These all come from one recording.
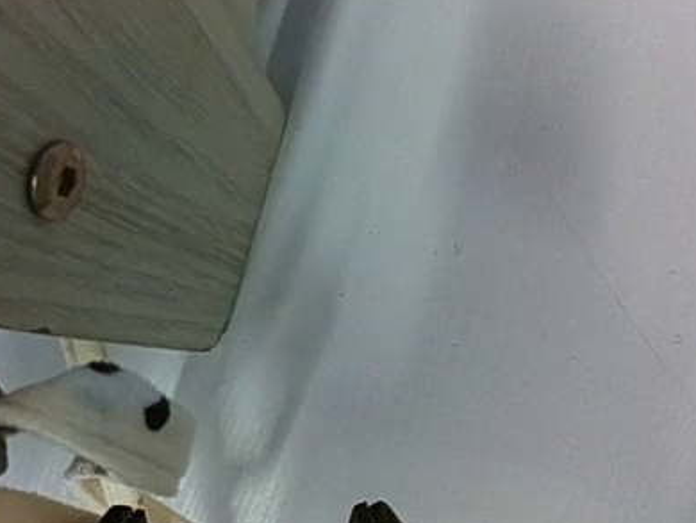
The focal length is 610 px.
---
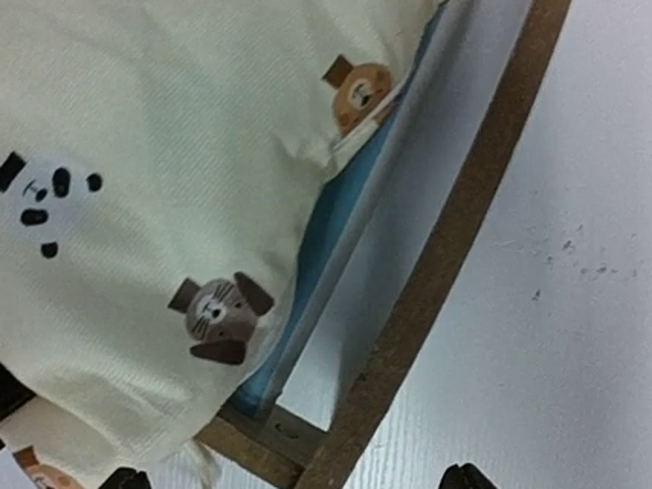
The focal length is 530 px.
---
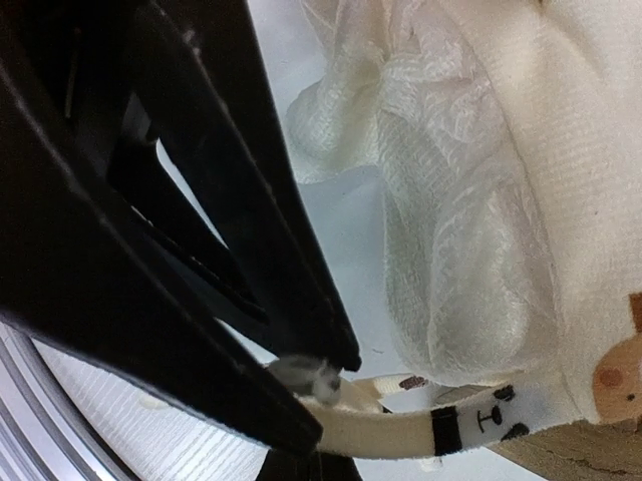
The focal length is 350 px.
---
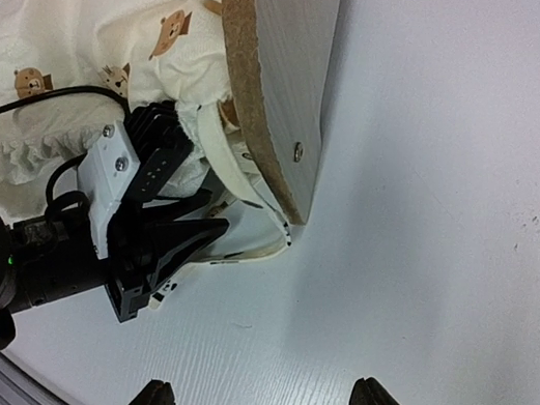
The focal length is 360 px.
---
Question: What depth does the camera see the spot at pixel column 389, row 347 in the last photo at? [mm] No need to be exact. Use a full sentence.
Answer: The spot at pixel column 389, row 347 in the last photo is at a depth of 250 mm.

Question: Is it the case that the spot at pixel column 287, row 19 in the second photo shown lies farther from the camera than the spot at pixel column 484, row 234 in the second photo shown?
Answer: no

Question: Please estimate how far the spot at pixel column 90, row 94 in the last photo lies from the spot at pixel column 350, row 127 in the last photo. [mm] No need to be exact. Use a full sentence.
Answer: The real-world distance between the spot at pixel column 90, row 94 in the last photo and the spot at pixel column 350, row 127 in the last photo is approximately 217 mm.

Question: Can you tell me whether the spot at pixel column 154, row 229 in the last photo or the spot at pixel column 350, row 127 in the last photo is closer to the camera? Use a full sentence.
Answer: Looking at the spot at pixel column 154, row 229 in the last photo and the spot at pixel column 350, row 127 in the last photo, what sits nearer the lens is the spot at pixel column 154, row 229 in the last photo.

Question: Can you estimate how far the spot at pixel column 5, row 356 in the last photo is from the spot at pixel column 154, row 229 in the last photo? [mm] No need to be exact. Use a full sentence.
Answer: The direct distance between the spot at pixel column 154, row 229 in the last photo and the spot at pixel column 5, row 356 in the last photo works out to 300 mm.

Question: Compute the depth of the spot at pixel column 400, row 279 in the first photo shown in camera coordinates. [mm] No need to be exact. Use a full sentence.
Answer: The spot at pixel column 400, row 279 in the first photo shown appears at a camera distance of 172 mm.

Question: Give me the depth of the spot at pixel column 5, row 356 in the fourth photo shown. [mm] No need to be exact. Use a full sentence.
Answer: The distance between the lens and the spot at pixel column 5, row 356 in the fourth photo shown is 309 mm.

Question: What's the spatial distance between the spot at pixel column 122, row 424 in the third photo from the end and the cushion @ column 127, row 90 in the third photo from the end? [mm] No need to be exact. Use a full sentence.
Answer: Taking depth into account, the spot at pixel column 122, row 424 in the third photo from the end and the cushion @ column 127, row 90 in the third photo from the end are 93 mm apart.

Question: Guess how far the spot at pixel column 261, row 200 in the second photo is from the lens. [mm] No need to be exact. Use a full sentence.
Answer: The range from the camera to the spot at pixel column 261, row 200 in the second photo is 141 mm.

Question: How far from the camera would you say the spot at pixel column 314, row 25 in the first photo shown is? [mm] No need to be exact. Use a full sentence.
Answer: From where the picture was taken, the spot at pixel column 314, row 25 in the first photo shown is about 189 mm away.

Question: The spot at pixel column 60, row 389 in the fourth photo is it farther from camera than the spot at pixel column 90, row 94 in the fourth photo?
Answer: yes

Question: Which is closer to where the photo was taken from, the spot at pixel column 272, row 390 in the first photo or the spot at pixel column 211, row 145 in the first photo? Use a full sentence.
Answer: Of the spot at pixel column 211, row 145 in the first photo and the spot at pixel column 272, row 390 in the first photo, the one nearer the lens is the spot at pixel column 211, row 145 in the first photo.

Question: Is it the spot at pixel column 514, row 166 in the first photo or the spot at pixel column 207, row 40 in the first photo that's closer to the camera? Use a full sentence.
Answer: Of the spot at pixel column 514, row 166 in the first photo and the spot at pixel column 207, row 40 in the first photo, the camera is closer to the spot at pixel column 207, row 40 in the first photo.

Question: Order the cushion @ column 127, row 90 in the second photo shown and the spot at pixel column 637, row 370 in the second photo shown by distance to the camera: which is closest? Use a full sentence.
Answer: Weighing the cushion @ column 127, row 90 in the second photo shown against the spot at pixel column 637, row 370 in the second photo shown for camera distance, the nearer is the cushion @ column 127, row 90 in the second photo shown.

